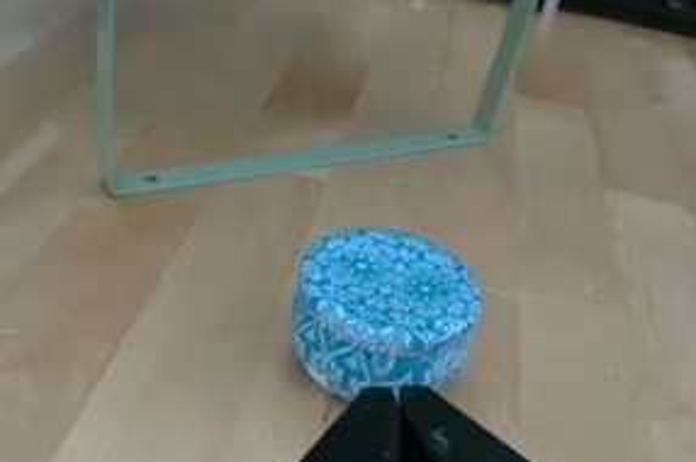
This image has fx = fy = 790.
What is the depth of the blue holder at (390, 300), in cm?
25.8
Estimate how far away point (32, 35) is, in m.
0.47
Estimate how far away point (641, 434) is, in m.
0.28
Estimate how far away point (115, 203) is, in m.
0.34
